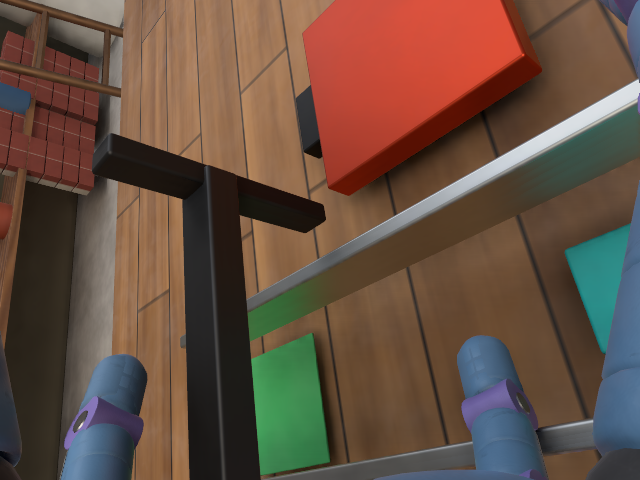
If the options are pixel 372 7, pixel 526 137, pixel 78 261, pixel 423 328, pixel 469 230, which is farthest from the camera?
pixel 78 261

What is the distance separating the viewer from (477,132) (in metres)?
0.322

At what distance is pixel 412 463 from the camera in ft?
0.739

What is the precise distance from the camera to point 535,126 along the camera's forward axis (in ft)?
0.965

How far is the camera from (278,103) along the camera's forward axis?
0.496m

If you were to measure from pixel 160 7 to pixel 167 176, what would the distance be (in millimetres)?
668

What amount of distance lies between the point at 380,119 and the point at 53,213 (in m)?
3.495

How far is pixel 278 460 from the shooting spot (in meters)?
0.383

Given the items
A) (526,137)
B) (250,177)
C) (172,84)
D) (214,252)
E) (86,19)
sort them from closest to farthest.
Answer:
(214,252) → (526,137) → (250,177) → (172,84) → (86,19)

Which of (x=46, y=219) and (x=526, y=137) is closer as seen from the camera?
(x=526, y=137)

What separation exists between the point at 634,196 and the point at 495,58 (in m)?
0.100

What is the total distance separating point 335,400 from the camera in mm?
364

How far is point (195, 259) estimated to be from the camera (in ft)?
0.789

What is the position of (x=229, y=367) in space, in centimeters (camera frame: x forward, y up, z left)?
(21.3, -5.2, 3.7)

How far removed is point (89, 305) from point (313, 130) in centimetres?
289.9

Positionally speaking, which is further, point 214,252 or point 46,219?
point 46,219

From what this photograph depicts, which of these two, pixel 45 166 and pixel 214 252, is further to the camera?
pixel 45 166

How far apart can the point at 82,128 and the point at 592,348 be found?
3.369 m

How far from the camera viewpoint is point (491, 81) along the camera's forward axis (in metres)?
0.280

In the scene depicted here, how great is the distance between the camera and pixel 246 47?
0.566 m

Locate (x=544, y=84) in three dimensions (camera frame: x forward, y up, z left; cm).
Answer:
(29.5, 8.9, -12.8)

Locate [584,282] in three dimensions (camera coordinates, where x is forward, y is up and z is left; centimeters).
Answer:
(23.1, -1.9, -11.8)

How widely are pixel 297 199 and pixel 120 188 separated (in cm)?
55.3
